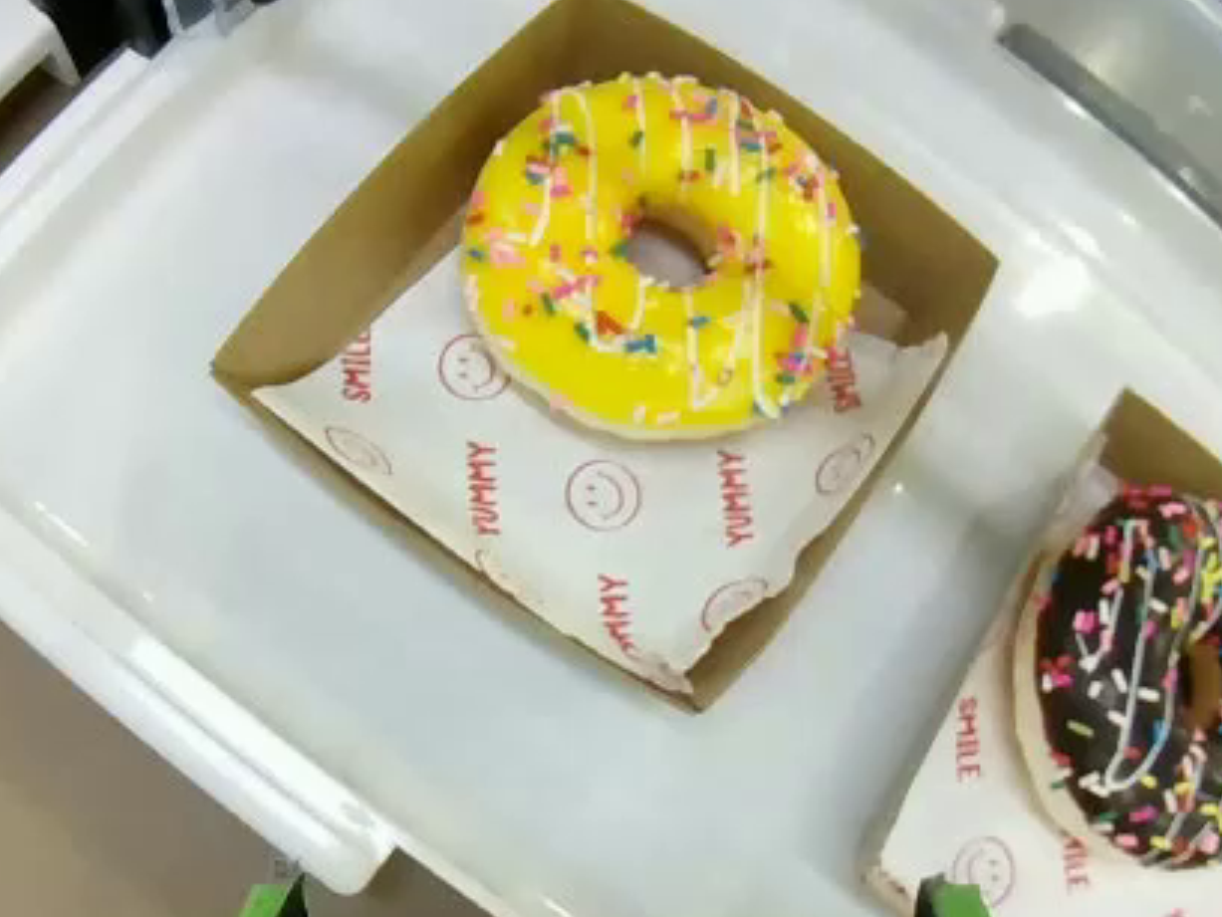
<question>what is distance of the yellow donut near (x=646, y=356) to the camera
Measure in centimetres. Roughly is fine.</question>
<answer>Somewhere near 23 cm.</answer>
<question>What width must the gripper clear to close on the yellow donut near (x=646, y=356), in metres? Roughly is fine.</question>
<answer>Probably around 0.09 m.</answer>
